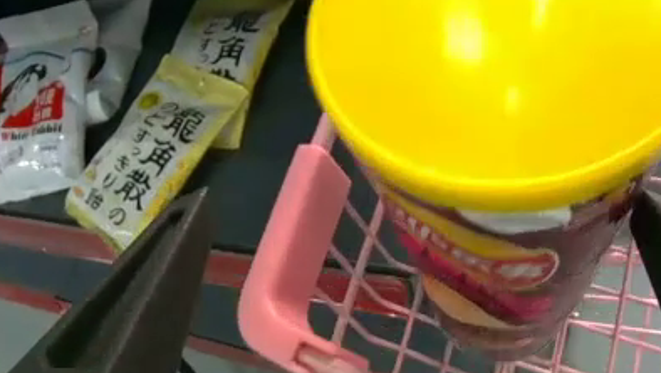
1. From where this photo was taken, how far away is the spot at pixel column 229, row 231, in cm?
49 cm.
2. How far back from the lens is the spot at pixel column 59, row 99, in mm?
605 mm.
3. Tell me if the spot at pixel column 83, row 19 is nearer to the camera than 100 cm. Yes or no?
Yes.
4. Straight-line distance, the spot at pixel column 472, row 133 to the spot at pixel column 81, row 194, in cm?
54 cm.
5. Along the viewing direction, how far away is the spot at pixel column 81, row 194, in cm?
55 cm.
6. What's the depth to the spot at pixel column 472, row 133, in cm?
8 cm.
